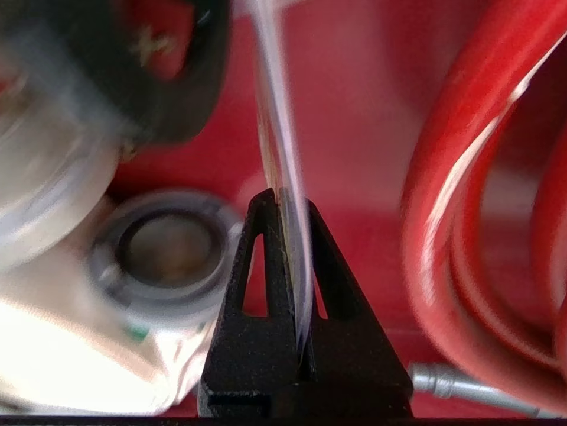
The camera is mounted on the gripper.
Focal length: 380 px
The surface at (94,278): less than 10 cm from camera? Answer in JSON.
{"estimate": false}

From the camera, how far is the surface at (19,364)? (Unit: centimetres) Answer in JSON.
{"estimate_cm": 28.8}

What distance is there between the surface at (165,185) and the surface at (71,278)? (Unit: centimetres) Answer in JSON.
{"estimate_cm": 9.5}

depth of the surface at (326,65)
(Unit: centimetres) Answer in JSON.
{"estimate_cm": 20.0}

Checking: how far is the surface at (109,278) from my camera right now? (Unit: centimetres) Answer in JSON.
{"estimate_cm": 22.1}

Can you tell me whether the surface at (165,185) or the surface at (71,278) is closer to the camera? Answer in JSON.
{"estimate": "surface at (71,278)"}

